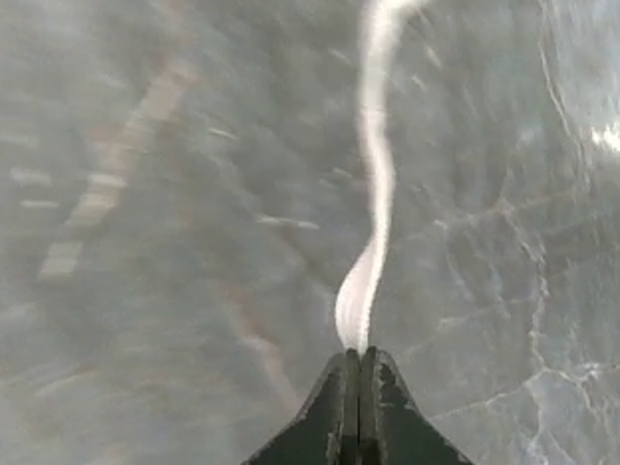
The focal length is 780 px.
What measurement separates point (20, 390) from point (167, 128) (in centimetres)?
8.9

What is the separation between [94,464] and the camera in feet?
0.725

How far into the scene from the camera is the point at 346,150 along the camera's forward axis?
176 millimetres

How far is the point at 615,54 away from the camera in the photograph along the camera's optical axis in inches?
6.16

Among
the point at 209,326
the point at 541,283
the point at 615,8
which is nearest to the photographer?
the point at 615,8

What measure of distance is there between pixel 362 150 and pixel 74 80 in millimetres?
69

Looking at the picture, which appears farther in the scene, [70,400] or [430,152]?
[70,400]

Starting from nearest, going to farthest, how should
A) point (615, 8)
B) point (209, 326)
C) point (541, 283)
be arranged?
point (615, 8)
point (541, 283)
point (209, 326)

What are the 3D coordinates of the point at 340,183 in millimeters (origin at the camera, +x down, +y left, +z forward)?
(-11, -7, 179)

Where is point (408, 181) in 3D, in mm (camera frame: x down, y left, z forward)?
(-11, -22, 175)

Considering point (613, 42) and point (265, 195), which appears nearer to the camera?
point (613, 42)

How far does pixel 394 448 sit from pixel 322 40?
0.101 m

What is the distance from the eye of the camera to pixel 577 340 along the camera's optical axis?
0.177 m

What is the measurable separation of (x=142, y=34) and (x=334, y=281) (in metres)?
0.071

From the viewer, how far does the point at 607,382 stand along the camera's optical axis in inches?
7.01

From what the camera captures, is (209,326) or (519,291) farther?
(209,326)

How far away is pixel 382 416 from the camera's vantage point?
0.109 metres

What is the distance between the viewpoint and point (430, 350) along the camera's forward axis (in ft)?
0.611

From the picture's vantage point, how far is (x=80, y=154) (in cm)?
19.2

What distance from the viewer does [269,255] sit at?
189 millimetres

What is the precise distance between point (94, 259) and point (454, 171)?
0.304ft

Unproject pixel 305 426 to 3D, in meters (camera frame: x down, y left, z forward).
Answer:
(0.026, 0.001, 0.105)
